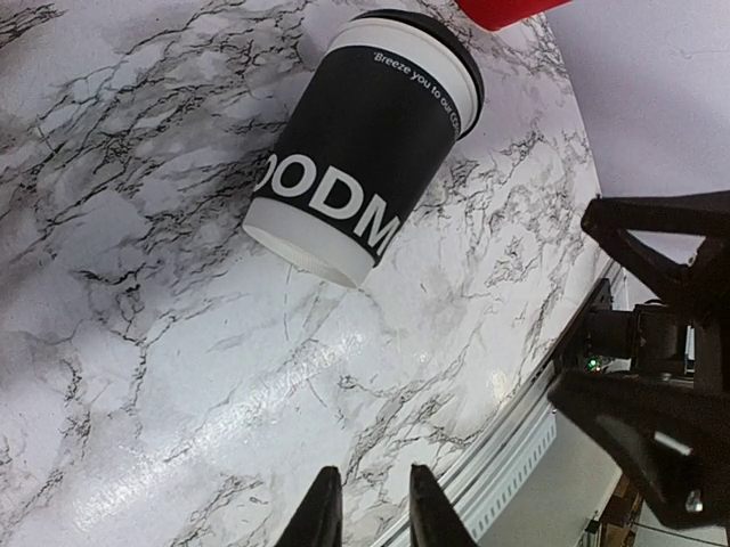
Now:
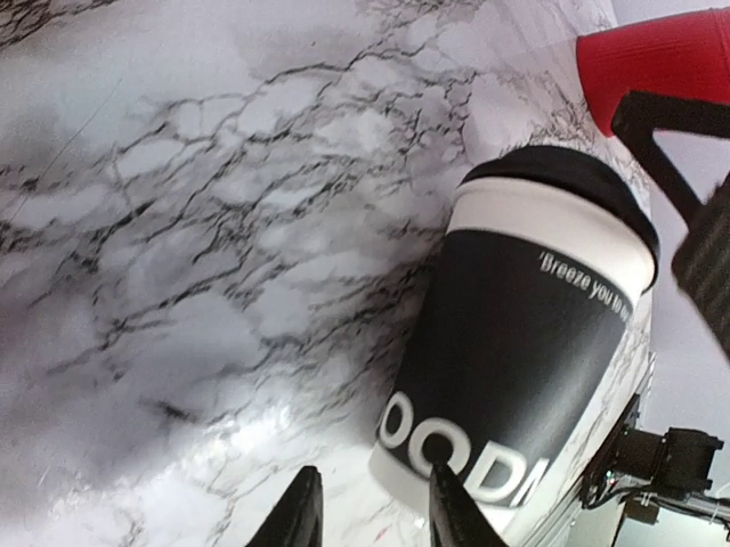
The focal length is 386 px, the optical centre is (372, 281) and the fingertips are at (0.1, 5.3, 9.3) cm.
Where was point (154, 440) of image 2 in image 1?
[81, 299]
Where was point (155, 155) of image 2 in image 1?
[62, 116]
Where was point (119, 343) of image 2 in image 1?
[53, 233]
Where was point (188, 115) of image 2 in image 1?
[79, 87]
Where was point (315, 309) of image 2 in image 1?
[183, 191]
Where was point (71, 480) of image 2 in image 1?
[29, 339]
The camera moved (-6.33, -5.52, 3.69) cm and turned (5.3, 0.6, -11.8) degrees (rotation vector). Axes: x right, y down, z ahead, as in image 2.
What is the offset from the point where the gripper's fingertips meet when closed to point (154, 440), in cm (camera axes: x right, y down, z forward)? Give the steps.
Same point in image 1: (81, 299)
Lens distortion: too large to triangulate
Estimated depth ≈ 9.9 cm
Right of the camera ≈ -6.7 cm
Down from the camera ≈ 4.9 cm
Offset = (right, down, depth) − fingertips = (-6.7, 4.9, 9.9) − (0.1, 5.3, 9.3) = (-6.8, -0.4, 0.6) cm
If I closed now, would that point be between the fingertips? no
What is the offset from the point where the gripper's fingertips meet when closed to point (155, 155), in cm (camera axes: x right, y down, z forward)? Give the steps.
Same point in image 1: (62, 116)
Lens distortion: too large to triangulate
Estimated depth ≈ 9.6 cm
Right of the camera ≈ -6.3 cm
Down from the camera ≈ -3.6 cm
Offset = (right, down, depth) − fingertips = (-6.3, -3.6, 9.6) − (0.1, 5.3, 9.3) = (-6.4, -8.9, 0.3) cm
If I closed now, would that point be between the fingertips? no
